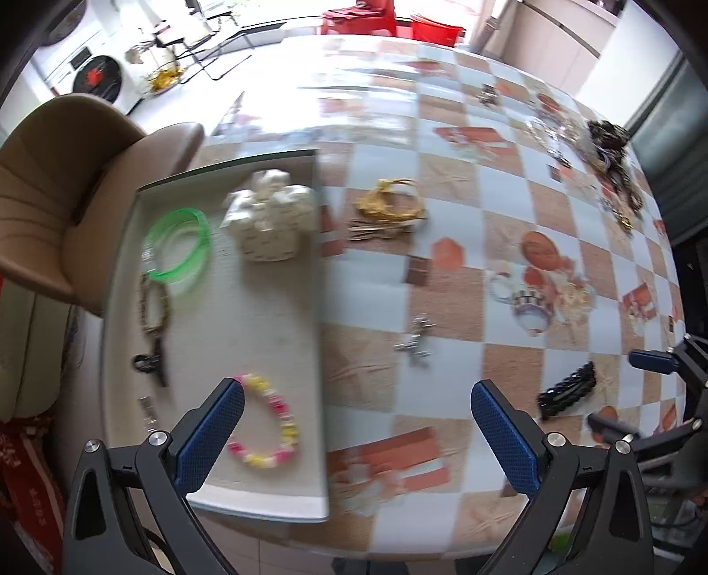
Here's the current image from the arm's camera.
camera range to the surface at column 297, row 411: 0.186 m
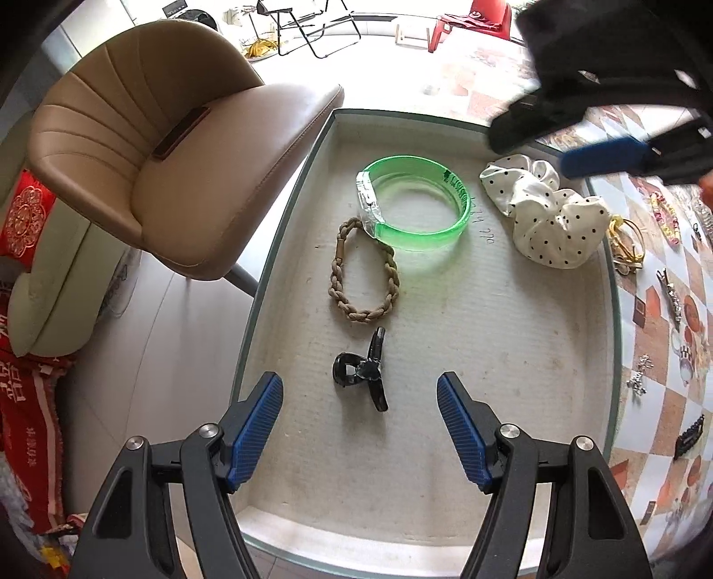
camera range to the surface at column 575, row 320: 0.145 m
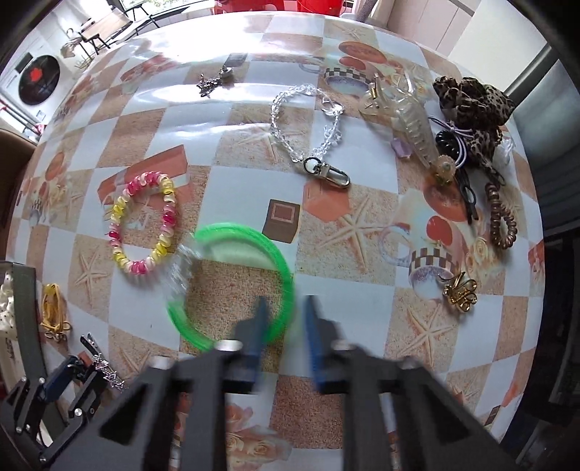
camera range to the surface at column 363, row 129: 0.148 m
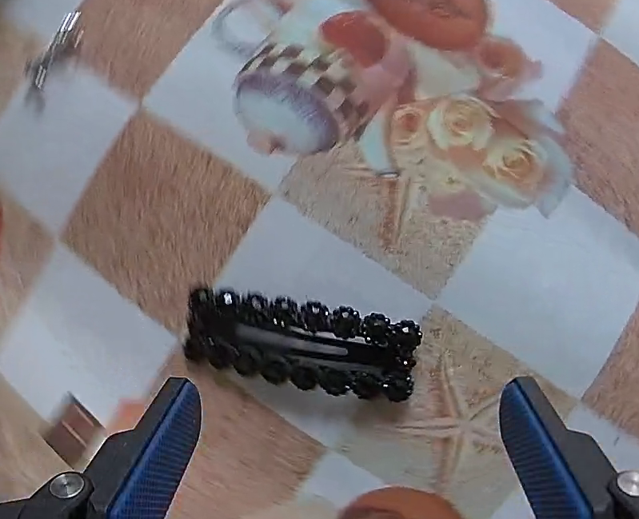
camera range to the surface at column 555, row 126: 0.161 m
